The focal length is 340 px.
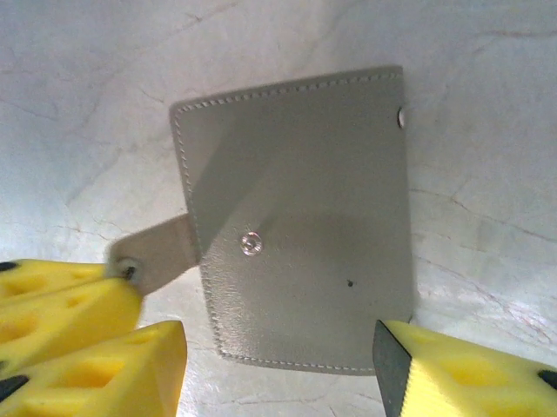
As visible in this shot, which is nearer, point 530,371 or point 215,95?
point 530,371

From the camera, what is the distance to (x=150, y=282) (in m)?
0.113

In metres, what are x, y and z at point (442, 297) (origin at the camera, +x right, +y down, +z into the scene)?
(0.061, 0.032, 0.124)

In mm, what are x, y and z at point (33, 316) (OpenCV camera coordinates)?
(-63, 28, 88)

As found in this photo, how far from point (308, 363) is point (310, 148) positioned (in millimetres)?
91

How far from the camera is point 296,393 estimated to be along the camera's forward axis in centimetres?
16.6

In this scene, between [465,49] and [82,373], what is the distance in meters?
0.133

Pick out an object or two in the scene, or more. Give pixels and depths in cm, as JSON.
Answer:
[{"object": "strap", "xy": [164, 250], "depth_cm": 12.0}]

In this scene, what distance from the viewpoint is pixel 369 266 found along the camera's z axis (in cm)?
12.8

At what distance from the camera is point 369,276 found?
0.129 m

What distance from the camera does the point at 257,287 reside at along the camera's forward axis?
0.471ft

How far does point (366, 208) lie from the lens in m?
0.123

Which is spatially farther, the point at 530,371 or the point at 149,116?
the point at 149,116

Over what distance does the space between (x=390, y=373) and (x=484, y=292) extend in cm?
5.9

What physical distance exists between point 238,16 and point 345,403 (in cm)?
17.2

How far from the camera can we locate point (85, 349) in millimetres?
73

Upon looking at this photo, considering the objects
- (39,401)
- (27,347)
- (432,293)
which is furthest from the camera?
(432,293)

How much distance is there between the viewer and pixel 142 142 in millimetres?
171
